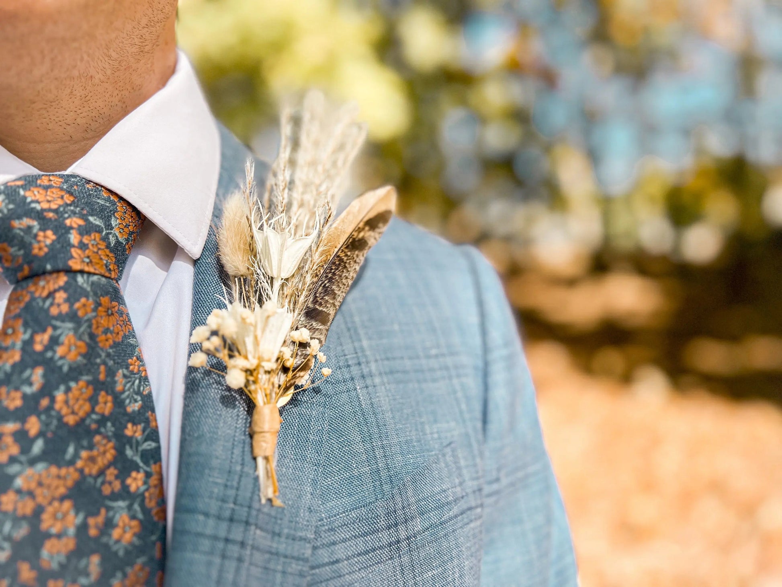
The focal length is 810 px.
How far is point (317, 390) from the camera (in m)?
0.328
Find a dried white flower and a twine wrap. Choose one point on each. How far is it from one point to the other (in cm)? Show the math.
Dried white flower: at (281, 251), depth ≈ 30.9 cm
Twine wrap: at (265, 429), depth ≈ 29.0 cm
Offset across the image ≈ 6.5 cm
Depth offset = 30.9 − 29.0 = 1.9 cm
Straight-line distance = √(offset across the image² + depth offset²) = √(6.5² + 1.9²) = 6.8 cm
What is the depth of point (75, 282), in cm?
29.3
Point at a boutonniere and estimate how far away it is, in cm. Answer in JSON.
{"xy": [289, 270], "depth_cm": 31.0}
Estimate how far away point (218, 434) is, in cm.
30.0
